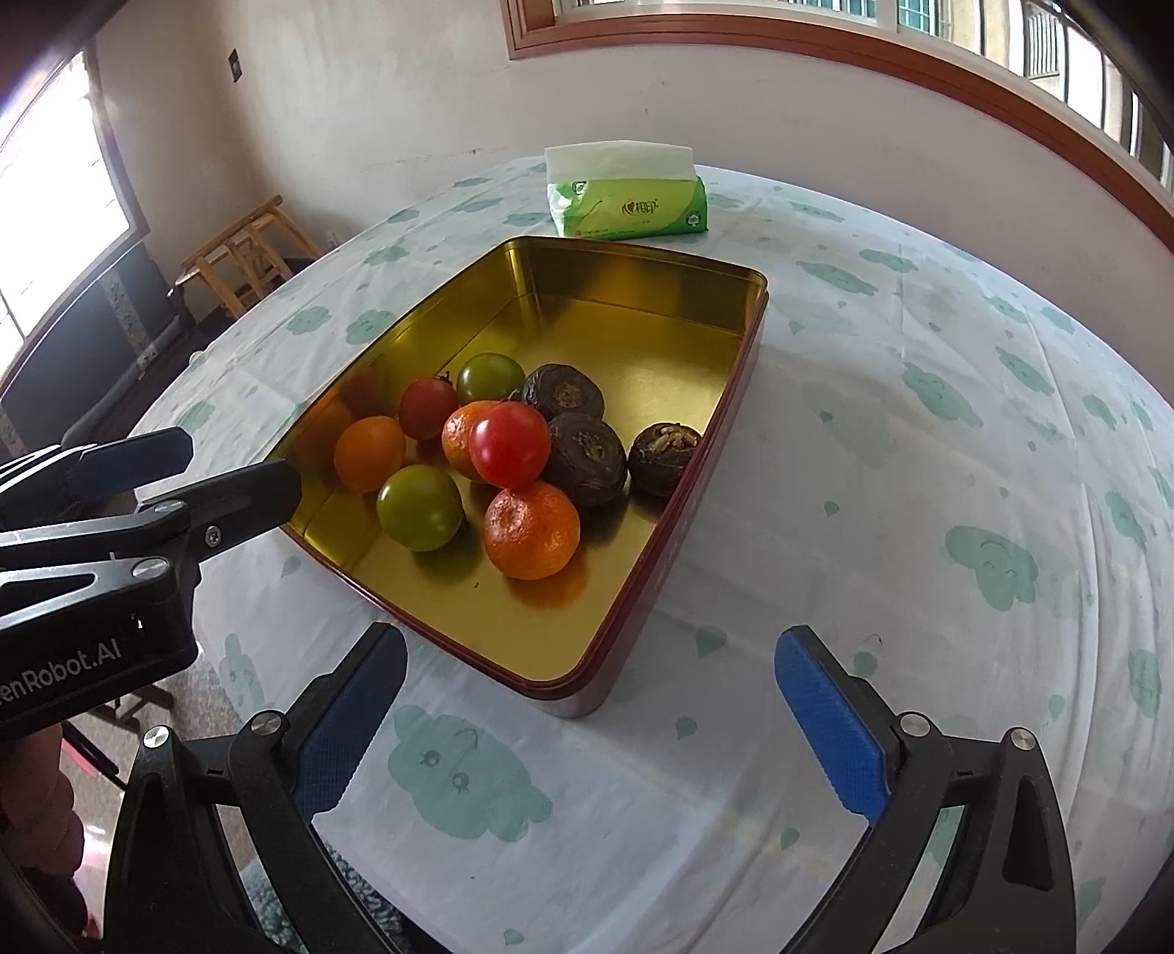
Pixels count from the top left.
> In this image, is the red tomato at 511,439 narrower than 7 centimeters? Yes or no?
yes
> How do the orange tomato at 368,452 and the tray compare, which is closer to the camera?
the orange tomato
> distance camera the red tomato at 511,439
approximately 15.6 centimeters
